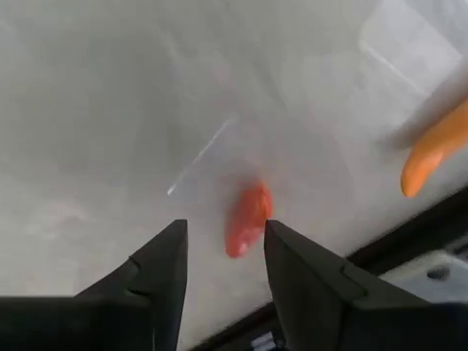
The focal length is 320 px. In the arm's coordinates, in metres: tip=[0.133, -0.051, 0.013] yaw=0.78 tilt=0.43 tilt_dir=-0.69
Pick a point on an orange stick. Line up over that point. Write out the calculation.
Orange stick: pixel (461, 132)
Where the gripper would land: (223, 191)
Offset right in the image: about 0.072 m
Offset up in the image: about 0.032 m
Image right, in the arm's axes = (cos(yaw), sin(yaw)) = (cos(0.78), sin(0.78)) = (0.711, 0.703)
Image up, in the arm's axes = (-sin(yaw), cos(yaw)) = (-0.703, 0.711)
Move = offset right * image right + offset up * image up = 0.072 * (0.711, 0.703) + 0.032 * (-0.703, 0.711) = (0.029, 0.073) m
Goal = tip + move = (0.133, -0.051) + (0.029, 0.073) = (0.162, 0.022) m
Length of the move = sqrt(0.029^2 + 0.073^2) = 0.079 m
Lined up before the move (within 0.02 m)? 0.079 >= 0.02, so no
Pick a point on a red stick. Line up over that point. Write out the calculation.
Red stick: pixel (249, 219)
Where the gripper would land: (223, 191)
Offset right in the image: about 0.011 m
Offset up in the image: about -0.013 m
Image right, in the arm's axes = (cos(yaw), sin(yaw)) = (cos(0.78), sin(0.78)) = (0.711, 0.703)
Image up, in the arm's axes = (-sin(yaw), cos(yaw)) = (-0.703, 0.711)
Move = offset right * image right + offset up * image up = 0.011 * (0.711, 0.703) + (-0.013) * (-0.703, 0.711) = (0.017, -0.002) m
Goal = tip + move = (0.133, -0.051) + (0.017, -0.002) = (0.150, -0.053) m
Length of the move = sqrt(0.017^2 + (-0.002)^2) = 0.017 m
Lined up before the move (within 0.02 m)? 0.017 < 0.02, so yes
